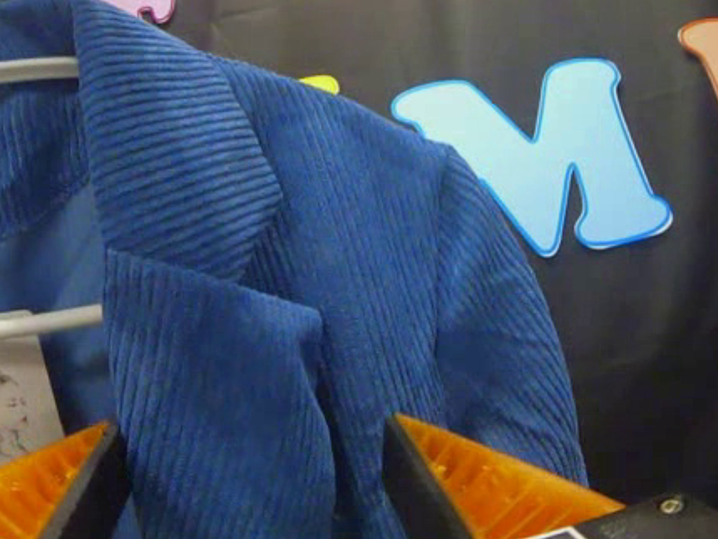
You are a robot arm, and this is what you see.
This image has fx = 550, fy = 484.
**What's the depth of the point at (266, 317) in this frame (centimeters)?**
15.1 centimeters.

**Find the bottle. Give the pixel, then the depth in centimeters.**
Not visible.

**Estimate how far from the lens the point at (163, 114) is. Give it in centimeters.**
13.4 centimeters.

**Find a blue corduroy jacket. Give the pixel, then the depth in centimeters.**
(251, 272), 15.7 centimeters

